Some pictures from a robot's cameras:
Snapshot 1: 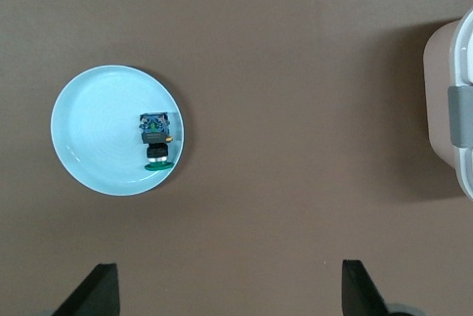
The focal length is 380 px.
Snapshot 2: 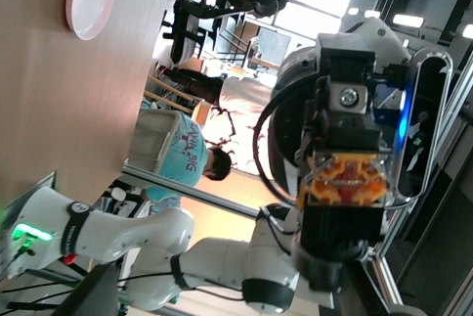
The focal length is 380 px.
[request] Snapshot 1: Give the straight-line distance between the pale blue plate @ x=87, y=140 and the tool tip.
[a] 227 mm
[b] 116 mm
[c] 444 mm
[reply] [c]
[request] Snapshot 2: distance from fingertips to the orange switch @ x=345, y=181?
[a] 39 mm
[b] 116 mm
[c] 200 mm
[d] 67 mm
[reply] [d]
